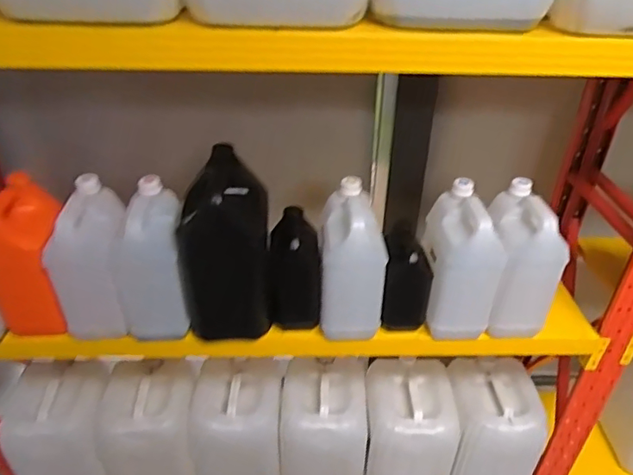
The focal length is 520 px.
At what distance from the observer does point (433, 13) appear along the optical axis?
81.3 centimetres

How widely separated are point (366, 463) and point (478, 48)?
39.55 inches

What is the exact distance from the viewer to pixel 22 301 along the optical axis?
1.101 meters

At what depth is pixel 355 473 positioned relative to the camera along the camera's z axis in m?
1.337

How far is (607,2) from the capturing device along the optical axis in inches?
30.86

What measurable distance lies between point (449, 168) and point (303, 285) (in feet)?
2.258

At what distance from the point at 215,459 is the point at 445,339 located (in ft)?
2.439

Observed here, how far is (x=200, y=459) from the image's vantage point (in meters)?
1.393

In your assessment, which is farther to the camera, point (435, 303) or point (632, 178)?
point (632, 178)

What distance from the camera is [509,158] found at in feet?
4.974

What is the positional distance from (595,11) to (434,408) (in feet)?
2.943

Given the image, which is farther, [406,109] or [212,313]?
[406,109]

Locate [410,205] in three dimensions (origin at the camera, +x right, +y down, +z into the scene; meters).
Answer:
(0.254, -0.081, 1.403)

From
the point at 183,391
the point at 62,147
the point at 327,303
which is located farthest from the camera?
the point at 183,391

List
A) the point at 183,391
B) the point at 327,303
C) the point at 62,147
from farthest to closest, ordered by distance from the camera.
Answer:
the point at 183,391 → the point at 62,147 → the point at 327,303

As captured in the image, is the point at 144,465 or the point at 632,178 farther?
the point at 144,465

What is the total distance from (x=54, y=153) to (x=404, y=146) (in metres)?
0.824

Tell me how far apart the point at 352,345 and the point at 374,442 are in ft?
1.109

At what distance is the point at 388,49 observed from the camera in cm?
87.7

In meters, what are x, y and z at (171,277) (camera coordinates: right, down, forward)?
(-0.283, 0.081, 1.025)

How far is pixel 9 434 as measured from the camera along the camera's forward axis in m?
1.252

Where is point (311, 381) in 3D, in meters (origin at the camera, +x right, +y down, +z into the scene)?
(-0.012, 0.382, 1.346)

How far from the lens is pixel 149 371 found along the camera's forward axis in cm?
139.5
